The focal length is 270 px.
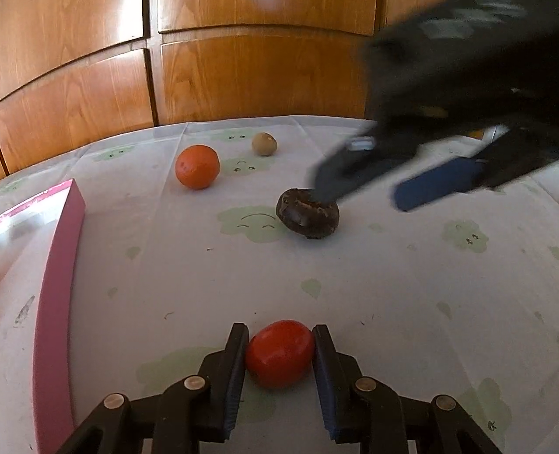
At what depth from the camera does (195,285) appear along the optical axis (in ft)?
0.463

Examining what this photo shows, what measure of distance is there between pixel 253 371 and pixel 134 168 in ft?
0.837

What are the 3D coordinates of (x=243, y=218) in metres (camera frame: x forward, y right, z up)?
(0.193, -0.026, 0.006)

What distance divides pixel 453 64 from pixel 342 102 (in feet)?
1.479

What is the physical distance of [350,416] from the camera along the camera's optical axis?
0.193 feet

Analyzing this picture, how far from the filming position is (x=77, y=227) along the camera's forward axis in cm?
16.3

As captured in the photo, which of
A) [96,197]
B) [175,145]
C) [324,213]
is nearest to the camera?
[324,213]

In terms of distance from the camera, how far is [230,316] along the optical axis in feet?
0.416

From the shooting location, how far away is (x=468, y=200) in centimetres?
24.6

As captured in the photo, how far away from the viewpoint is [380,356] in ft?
0.362

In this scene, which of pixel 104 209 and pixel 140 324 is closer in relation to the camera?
pixel 140 324

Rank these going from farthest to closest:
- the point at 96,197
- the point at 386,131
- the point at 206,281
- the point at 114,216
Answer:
the point at 96,197, the point at 114,216, the point at 206,281, the point at 386,131

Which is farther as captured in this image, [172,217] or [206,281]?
[172,217]

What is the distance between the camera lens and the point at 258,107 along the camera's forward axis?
0.426 m

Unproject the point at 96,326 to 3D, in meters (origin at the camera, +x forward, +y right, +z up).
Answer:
(0.112, -0.098, -0.050)

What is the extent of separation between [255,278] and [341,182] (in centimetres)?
7.4

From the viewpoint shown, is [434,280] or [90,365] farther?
[434,280]

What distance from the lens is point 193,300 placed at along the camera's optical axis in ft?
0.437

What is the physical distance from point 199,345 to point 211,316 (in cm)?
1.7

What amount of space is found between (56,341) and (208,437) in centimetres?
9.1

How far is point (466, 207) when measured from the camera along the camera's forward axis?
235 mm

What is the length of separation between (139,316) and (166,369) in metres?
0.035

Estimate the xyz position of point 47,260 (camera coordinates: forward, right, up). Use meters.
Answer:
(0.103, -0.124, -0.012)
